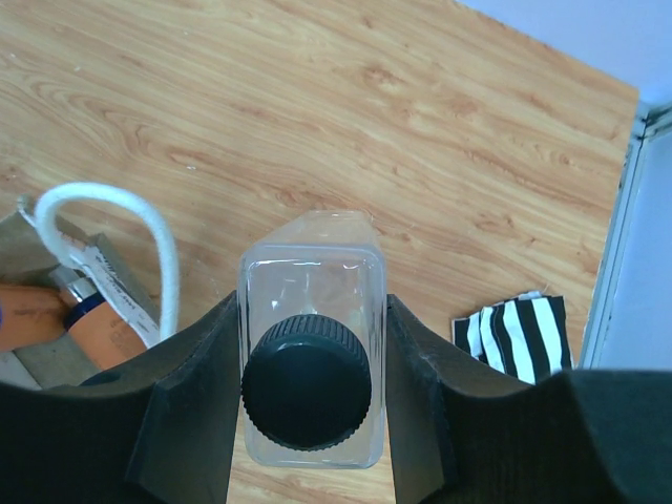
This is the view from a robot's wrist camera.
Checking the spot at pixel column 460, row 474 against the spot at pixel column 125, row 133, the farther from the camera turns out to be the spot at pixel column 125, row 133.
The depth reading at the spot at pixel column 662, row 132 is 23.6 in.
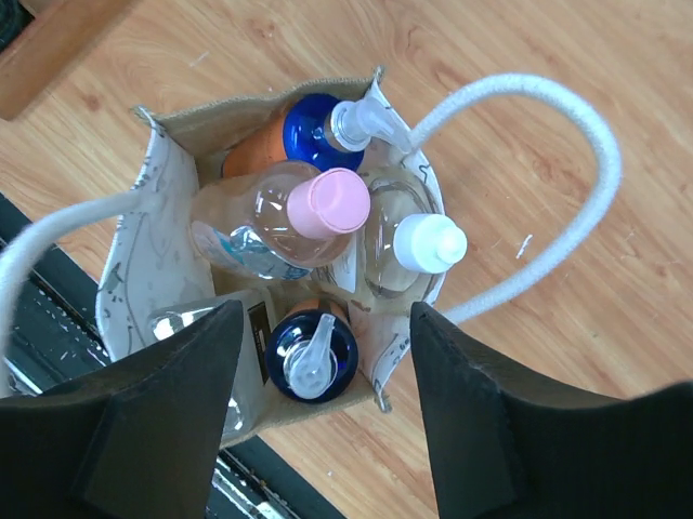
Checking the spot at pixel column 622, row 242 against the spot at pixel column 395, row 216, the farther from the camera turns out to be the spot at pixel column 622, row 242.
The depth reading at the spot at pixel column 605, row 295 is 15.4 in.
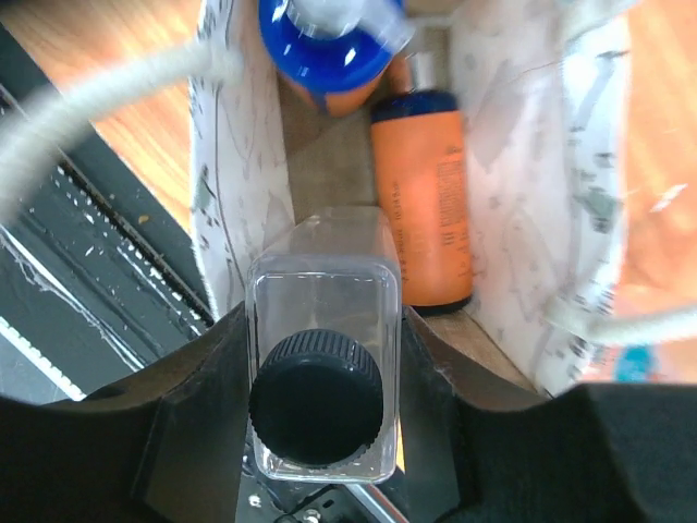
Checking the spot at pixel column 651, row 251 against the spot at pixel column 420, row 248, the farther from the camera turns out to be the spot at pixel column 651, row 251.
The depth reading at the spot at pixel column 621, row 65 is 5.6 in.
